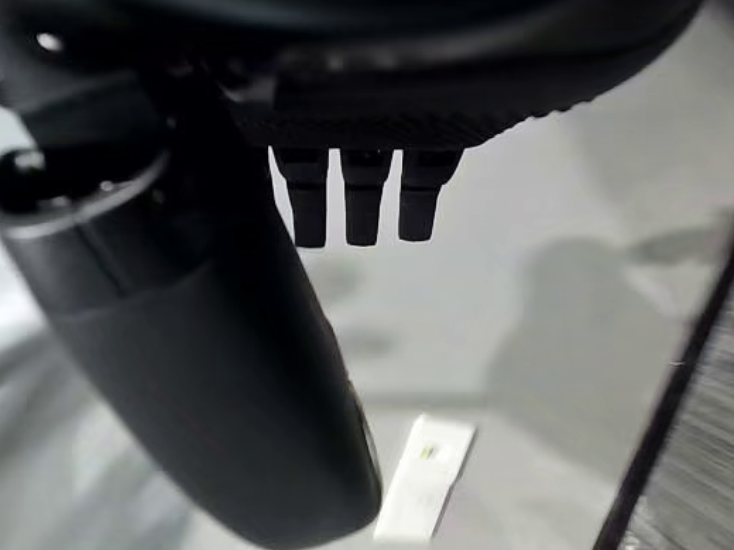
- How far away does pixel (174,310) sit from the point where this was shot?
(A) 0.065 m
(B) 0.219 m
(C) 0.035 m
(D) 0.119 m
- (A) 0.065 m
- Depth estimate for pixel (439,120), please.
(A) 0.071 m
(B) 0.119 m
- (A) 0.071 m
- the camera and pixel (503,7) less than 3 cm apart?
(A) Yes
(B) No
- (B) No
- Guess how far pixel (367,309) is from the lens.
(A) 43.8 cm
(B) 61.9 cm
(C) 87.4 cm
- (A) 43.8 cm
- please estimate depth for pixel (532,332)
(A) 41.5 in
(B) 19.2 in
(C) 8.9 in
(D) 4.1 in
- (B) 19.2 in
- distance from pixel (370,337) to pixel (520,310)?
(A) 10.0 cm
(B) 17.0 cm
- (B) 17.0 cm
